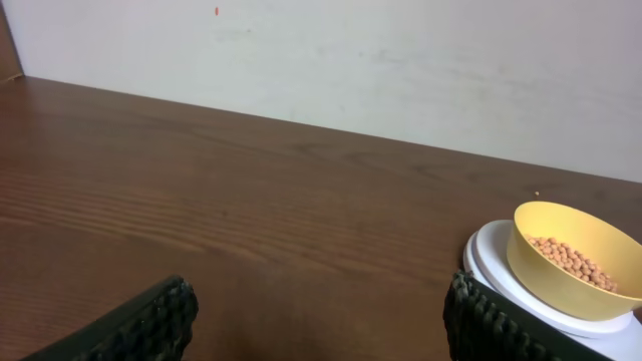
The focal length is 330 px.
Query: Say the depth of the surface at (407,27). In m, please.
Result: about 0.522 m
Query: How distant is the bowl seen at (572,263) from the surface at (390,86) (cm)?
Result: about 37.7 cm
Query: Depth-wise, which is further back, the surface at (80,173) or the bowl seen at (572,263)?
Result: the surface at (80,173)
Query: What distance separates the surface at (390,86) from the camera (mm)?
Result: about 572 mm
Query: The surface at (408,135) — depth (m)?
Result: about 0.620 m
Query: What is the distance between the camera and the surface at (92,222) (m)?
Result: about 0.318 m
